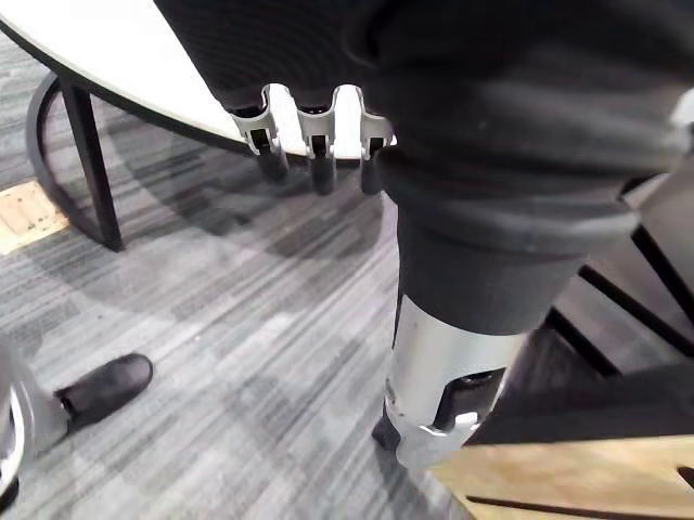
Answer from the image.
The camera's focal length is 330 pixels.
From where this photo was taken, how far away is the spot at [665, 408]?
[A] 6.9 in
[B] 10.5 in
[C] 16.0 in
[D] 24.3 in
B
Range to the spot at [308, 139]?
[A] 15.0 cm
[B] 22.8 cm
A
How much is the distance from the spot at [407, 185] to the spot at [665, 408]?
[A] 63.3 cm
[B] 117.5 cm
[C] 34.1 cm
C
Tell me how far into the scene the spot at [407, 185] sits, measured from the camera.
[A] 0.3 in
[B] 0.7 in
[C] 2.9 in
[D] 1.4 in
C
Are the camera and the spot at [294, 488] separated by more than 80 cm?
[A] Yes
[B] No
B
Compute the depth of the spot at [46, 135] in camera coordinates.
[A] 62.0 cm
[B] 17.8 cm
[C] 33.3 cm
A
